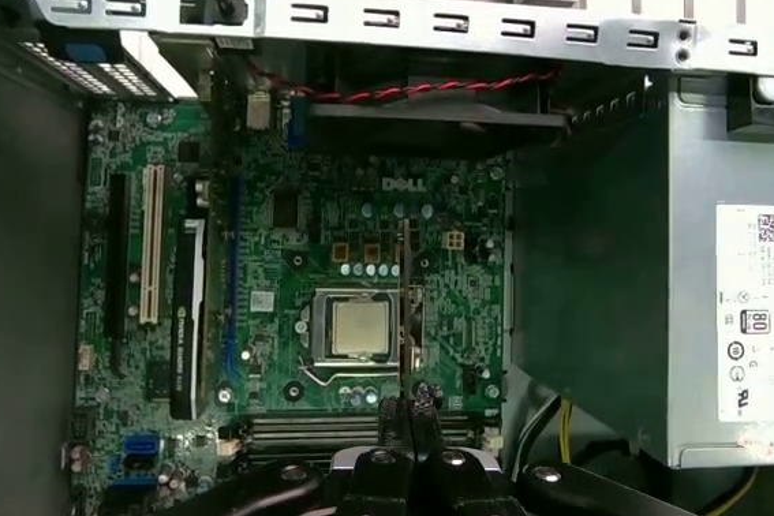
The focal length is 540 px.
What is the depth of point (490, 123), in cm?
18.7
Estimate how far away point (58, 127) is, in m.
0.27
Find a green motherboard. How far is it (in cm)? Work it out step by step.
Position in the image: (240, 258)
Edges: (80, 308), (503, 323)
Span in the image = √((503 − 80)² + (323 − 308)²) = 423 px
True span ≈ 24.3 cm
Distance from the camera = focal length × true span ÷ span in the image = 540 × 24.3 ÷ 423 = 31.0 cm
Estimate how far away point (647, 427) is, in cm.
19.9
